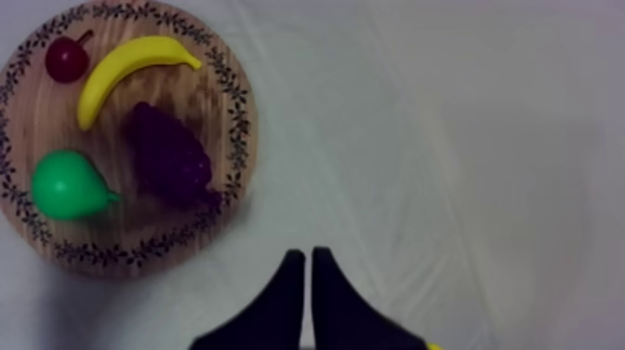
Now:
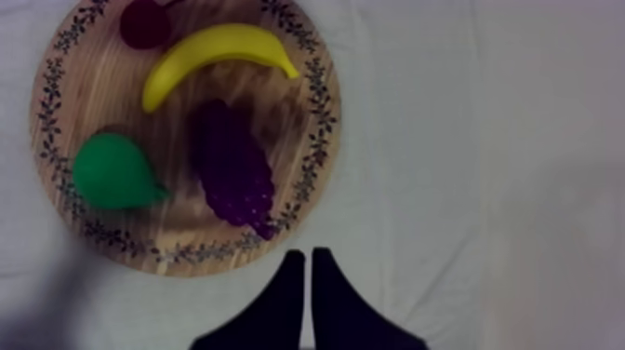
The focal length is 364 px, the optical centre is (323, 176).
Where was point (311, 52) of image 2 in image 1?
[207, 44]
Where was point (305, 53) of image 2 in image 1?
[203, 46]
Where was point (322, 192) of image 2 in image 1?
[256, 157]
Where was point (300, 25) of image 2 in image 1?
[192, 26]
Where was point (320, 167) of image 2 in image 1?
[246, 134]
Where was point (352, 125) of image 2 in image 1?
[263, 94]
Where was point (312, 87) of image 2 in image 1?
[217, 71]
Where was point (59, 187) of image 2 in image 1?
[24, 220]
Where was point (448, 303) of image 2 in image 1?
[425, 236]
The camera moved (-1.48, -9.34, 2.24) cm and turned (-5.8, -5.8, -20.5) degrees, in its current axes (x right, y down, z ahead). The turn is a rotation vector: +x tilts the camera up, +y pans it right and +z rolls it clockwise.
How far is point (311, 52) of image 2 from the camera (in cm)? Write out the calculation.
Match in image 1: (207, 44)
Lens distortion: too large to triangulate
Depth by eye ≈ 34.1 cm
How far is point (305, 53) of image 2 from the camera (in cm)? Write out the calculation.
Match in image 1: (203, 46)
Lens distortion: too large to triangulate
Depth by eye ≈ 34.0 cm
